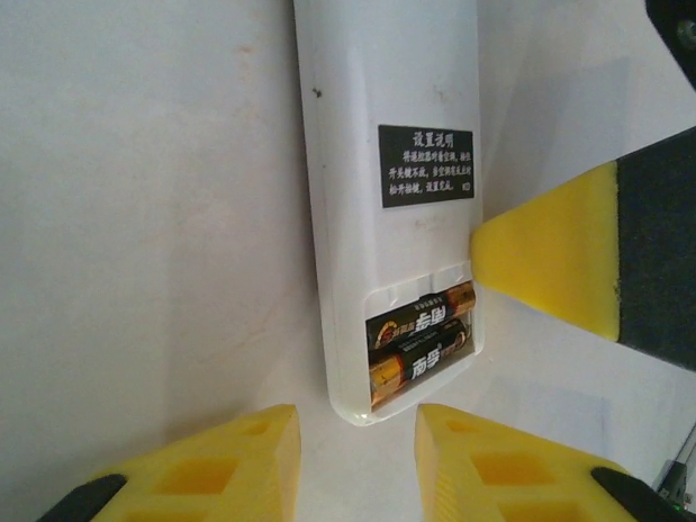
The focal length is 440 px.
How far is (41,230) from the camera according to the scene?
6.7cm

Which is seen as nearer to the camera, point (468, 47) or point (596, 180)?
point (596, 180)

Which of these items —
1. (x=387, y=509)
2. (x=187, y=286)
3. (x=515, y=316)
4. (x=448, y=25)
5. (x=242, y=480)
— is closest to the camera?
(x=242, y=480)

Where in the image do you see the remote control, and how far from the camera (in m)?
(383, 116), 0.091 m

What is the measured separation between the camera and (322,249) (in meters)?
0.09

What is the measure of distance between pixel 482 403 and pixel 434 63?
12.1 centimetres

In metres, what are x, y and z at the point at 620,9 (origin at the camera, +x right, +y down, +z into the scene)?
(0.152, -0.141, 0.244)

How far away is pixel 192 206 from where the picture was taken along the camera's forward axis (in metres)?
0.08

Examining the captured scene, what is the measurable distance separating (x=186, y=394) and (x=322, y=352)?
0.112 feet

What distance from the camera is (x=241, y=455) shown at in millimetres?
70

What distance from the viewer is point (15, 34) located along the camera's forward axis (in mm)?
63

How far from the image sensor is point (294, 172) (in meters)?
0.10

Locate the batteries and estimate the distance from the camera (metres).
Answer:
(423,341), 0.111 metres

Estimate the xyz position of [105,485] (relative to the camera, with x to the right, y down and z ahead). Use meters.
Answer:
(-0.034, 0.031, 0.061)

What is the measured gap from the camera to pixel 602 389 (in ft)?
0.87

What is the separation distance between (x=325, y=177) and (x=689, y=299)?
0.07m

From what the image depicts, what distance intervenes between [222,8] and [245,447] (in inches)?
3.17

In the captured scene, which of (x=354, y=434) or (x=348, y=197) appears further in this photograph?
(x=354, y=434)

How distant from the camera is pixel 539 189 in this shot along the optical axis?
0.19 meters
